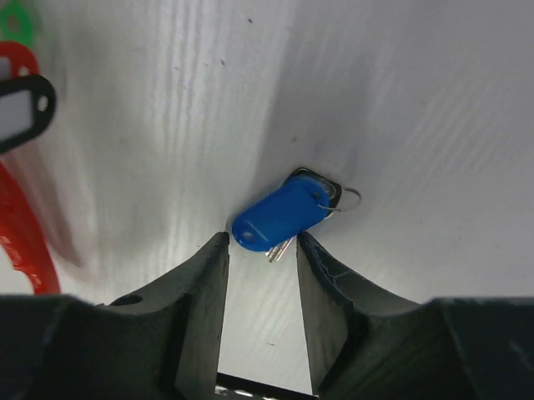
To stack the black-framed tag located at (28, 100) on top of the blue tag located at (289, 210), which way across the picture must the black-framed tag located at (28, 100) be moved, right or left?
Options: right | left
right
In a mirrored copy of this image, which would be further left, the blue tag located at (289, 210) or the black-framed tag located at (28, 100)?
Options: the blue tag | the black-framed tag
the blue tag
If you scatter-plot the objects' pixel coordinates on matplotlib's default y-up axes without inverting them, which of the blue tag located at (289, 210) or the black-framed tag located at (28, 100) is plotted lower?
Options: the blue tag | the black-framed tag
the black-framed tag
